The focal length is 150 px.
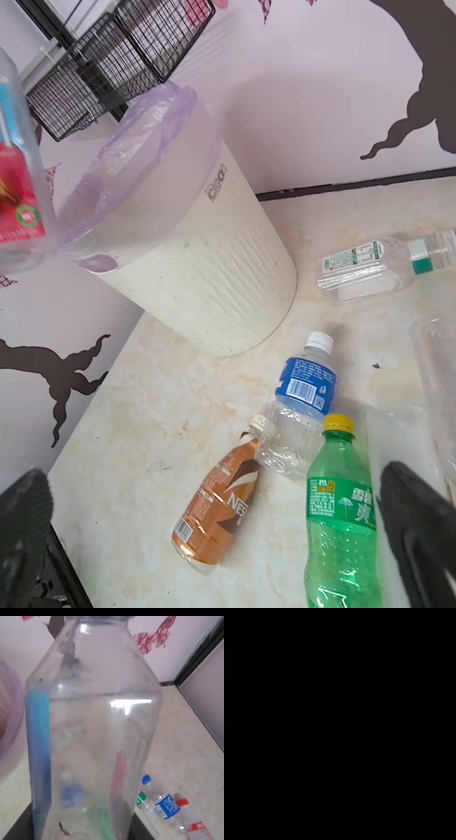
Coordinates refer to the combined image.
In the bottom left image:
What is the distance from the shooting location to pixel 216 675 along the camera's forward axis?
76.1cm

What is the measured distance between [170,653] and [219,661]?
0.189 m

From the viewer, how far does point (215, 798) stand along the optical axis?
23.84 inches

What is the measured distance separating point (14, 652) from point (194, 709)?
0.842 meters

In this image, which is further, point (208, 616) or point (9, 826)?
point (208, 616)

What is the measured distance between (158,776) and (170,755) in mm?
100

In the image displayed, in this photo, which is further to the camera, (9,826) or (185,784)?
(185,784)

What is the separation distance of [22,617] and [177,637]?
0.595 m

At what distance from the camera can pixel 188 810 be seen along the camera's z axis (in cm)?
52.3

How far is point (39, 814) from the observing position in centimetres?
5.8

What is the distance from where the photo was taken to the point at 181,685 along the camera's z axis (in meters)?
0.899

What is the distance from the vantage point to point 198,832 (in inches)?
19.16

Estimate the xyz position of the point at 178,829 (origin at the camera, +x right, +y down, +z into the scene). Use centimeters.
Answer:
(18.6, 27.9, 51.1)

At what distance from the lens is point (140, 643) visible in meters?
0.622

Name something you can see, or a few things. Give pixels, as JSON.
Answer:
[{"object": "lilac bag", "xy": [9, 693]}]

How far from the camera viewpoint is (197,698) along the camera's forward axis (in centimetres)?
84.7

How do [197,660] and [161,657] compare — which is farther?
[197,660]

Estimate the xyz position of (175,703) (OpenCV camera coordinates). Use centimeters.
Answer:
(28.1, -11.0, 78.7)
